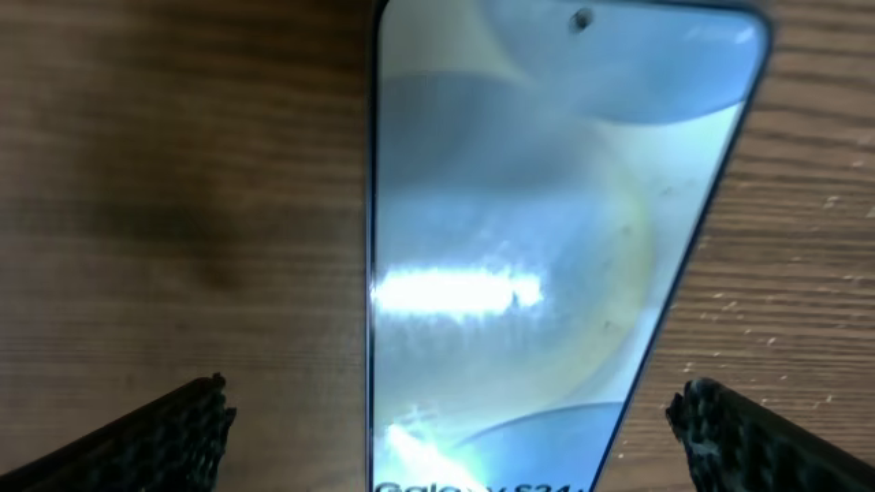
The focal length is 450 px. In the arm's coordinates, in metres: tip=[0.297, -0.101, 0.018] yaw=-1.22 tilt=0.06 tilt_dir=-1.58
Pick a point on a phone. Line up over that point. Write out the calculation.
Phone: at (561, 104)
Spot straight below the gripper: (430, 333)
Offset right in the picture: about 0.027 m
Offset up in the picture: about 0.058 m
Picture right, in the arm's axes = (cos(yaw), sin(yaw)) = (cos(-1.22), sin(-1.22)) = (0.344, -0.939)
Picture up, in the arm's axes = (-sin(yaw), cos(yaw)) = (0.939, 0.344)
Move = offset right * picture right + offset up * picture up = 0.027 * (0.344, -0.939) + 0.058 * (0.939, 0.344) = (0.064, -0.005) m
Target = tip + move = (0.297, -0.101) + (0.064, -0.005) = (0.361, -0.106) m
Length of the move = sqrt(0.064^2 + (-0.005)^2) = 0.064 m
Already lined up (within 0.02 m)? 0.064 >= 0.02, so no
